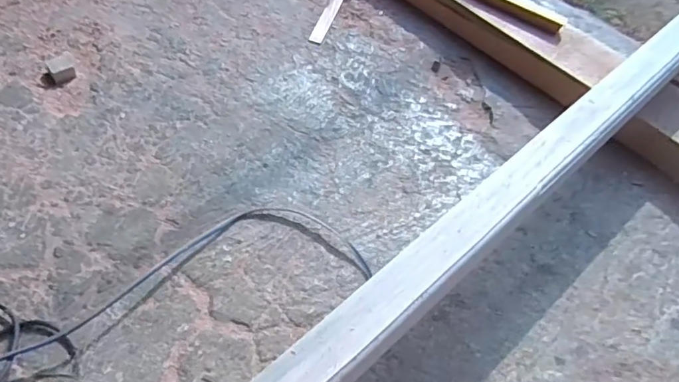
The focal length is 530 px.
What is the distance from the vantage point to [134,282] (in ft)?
2.214

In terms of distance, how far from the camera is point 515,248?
77.6 centimetres

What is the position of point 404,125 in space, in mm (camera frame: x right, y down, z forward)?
(106, -111, 911)

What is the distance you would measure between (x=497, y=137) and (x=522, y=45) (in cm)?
19.2

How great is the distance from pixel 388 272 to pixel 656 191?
1.681 feet

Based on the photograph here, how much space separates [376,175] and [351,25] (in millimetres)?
373

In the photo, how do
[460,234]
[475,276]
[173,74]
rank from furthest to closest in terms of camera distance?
[173,74], [475,276], [460,234]

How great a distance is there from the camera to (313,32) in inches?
40.54

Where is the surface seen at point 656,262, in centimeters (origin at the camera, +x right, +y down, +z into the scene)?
(43.7, 10.0, 78.9)

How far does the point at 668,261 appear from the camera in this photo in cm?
79.2

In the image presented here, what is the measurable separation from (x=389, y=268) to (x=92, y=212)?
0.458 meters

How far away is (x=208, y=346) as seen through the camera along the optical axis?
2.118ft

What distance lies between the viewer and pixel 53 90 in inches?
34.84

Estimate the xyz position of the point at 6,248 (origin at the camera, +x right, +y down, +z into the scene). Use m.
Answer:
(-0.465, 0.081, 0.692)

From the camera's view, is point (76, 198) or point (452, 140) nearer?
point (76, 198)

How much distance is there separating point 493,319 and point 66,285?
564 mm

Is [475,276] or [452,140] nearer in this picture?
[475,276]

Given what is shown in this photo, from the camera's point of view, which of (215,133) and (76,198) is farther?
(215,133)

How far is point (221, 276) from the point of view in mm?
704

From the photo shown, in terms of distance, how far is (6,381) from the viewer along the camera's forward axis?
587mm

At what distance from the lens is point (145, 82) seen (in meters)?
0.914

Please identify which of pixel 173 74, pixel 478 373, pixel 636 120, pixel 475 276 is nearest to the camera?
pixel 478 373

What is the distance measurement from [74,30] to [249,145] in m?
0.460
